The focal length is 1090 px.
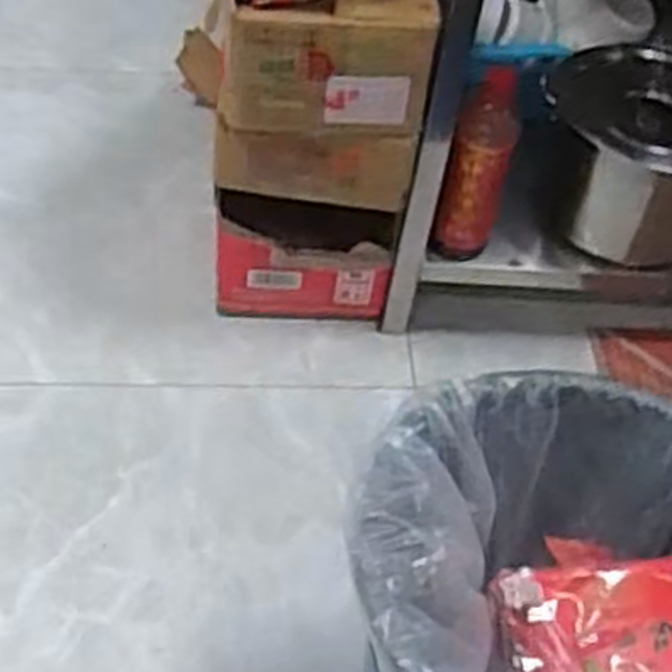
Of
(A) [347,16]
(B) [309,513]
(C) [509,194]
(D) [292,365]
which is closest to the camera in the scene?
(A) [347,16]

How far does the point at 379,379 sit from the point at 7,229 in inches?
27.32

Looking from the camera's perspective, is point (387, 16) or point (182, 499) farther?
point (182, 499)

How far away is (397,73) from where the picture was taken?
1372 mm

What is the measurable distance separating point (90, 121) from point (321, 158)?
68.5cm

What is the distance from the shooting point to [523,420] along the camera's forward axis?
1.168 m

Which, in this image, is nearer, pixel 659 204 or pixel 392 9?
pixel 392 9

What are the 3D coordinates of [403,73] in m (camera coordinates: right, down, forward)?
(0.082, -0.323, 1.372)

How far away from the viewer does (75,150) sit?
1986 millimetres

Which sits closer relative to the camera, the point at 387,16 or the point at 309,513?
the point at 387,16

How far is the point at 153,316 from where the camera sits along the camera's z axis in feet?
5.799

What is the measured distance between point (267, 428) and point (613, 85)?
766 millimetres

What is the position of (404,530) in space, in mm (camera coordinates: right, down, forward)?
(64, 182, 1022)

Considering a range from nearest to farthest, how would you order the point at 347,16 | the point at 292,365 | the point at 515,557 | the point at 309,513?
the point at 515,557
the point at 347,16
the point at 309,513
the point at 292,365

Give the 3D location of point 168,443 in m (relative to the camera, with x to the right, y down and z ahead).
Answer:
(-0.252, 0.162, 1.634)

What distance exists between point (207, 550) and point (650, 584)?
626 mm

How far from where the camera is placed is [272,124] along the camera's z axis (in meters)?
1.464

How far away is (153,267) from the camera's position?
5.981 feet

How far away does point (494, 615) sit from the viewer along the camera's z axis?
116.8 cm

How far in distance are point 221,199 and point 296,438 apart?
0.374 metres

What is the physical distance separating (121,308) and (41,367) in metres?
0.168

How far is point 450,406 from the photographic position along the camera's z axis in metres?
1.144

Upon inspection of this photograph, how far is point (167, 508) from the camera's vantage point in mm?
1557
